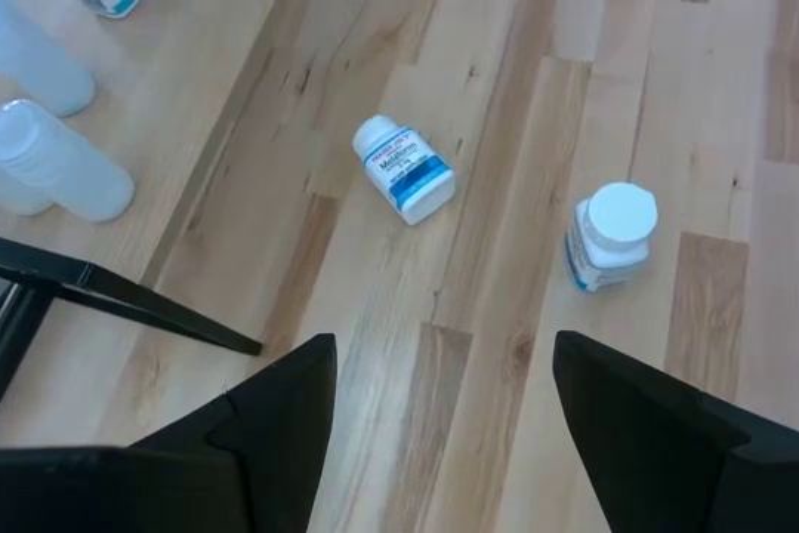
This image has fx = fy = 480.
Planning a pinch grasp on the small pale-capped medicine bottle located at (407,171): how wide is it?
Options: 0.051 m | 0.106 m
0.051 m
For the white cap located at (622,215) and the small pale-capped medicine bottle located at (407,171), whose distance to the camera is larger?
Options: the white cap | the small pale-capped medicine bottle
the small pale-capped medicine bottle
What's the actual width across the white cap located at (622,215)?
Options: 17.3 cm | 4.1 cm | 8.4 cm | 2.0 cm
4.1 cm
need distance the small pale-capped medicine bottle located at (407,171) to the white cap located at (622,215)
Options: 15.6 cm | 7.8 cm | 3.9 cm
15.6 cm
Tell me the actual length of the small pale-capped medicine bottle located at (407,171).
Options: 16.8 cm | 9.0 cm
9.0 cm
